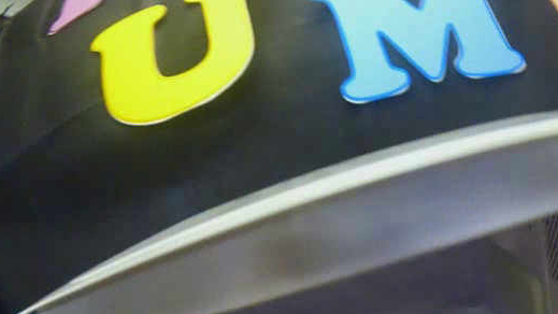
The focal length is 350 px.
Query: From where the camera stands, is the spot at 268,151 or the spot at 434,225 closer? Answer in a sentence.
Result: The spot at 268,151 and the spot at 434,225 differ in depth, and the closer of them is the spot at 434,225.
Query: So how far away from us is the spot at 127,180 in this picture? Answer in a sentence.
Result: The distance from the camera to the spot at 127,180 is 56.8 cm.
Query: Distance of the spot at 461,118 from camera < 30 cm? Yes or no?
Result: no
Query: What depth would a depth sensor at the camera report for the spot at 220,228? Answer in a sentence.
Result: The z-distance from the camera to the spot at 220,228 is 11.2 cm.
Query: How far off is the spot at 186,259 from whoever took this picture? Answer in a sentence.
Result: From the viewpoint of this photo, the spot at 186,259 is 11.4 cm away.
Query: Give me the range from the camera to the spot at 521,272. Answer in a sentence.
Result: In camera coordinates, the spot at 521,272 has a depth of 17.4 cm.
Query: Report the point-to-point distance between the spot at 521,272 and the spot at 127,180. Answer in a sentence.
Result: The actual distance between the spot at 521,272 and the spot at 127,180 is close to 58.5 cm.
